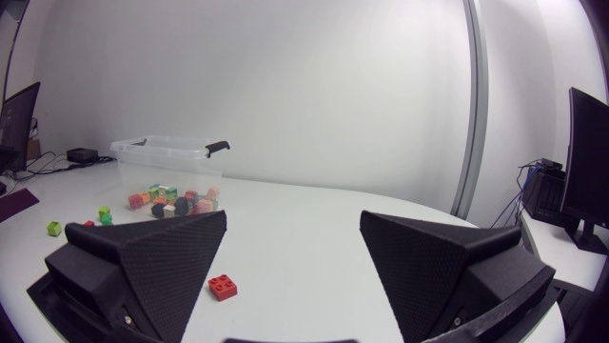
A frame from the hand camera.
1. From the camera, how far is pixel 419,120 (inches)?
29.1 in
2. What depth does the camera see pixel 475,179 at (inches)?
20.7 in
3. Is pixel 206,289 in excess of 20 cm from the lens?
yes
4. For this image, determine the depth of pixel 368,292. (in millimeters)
286 mm
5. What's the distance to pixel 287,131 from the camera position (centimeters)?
77.9 cm
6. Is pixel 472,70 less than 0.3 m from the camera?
no
